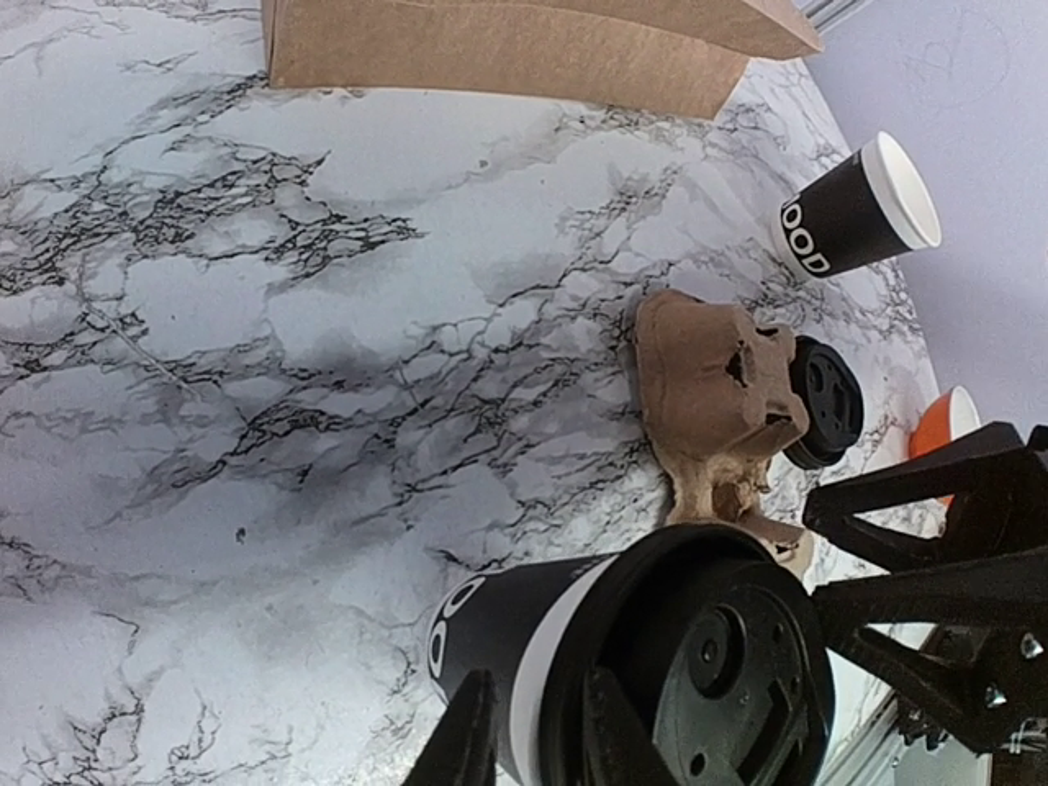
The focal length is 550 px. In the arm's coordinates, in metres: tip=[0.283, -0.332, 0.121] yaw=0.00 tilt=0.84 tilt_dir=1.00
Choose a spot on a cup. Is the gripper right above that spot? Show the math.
Cup: pixel (868, 212)
Spot straight below the gripper: (539, 691)
Gap right in the picture: about 0.269 m
Gap up in the picture: about 0.217 m
Picture right, in the arm's axes = (cos(yaw), sin(yaw)) = (cos(0.00), sin(0.00)) = (1.000, 0.000)
Picture up, in the arm's axes = (-sin(yaw), cos(yaw)) = (0.000, 1.000)
Move = gap right * picture right + gap up * picture up = 0.269 * (1.000, 0.000) + 0.217 * (0.000, 1.000) = (0.269, 0.217) m
Goal = tip + move = (0.283, -0.332) + (0.269, 0.217) = (0.552, -0.115) m
Length of the move = sqrt(0.269^2 + 0.217^2) = 0.346 m
Lined up (within 0.02 m)? 0.346 >= 0.02, so no
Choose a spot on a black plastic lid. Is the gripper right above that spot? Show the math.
Black plastic lid: pixel (824, 380)
Spot straight below the gripper: (539, 691)
Gap right in the picture: about 0.267 m
Gap up in the picture: about 0.118 m
Picture right, in the arm's axes = (cos(yaw), sin(yaw)) = (cos(0.00), sin(0.00)) = (1.000, 0.000)
Picture up, in the arm's axes = (-sin(yaw), cos(yaw)) = (0.000, 1.000)
Move = gap right * picture right + gap up * picture up = 0.267 * (1.000, 0.000) + 0.118 * (0.000, 1.000) = (0.267, 0.118) m
Goal = tip + move = (0.283, -0.332) + (0.267, 0.118) = (0.550, -0.214) m
Length of the move = sqrt(0.267^2 + 0.118^2) = 0.292 m
Lined up (within 0.02 m)? 0.292 >= 0.02, so no
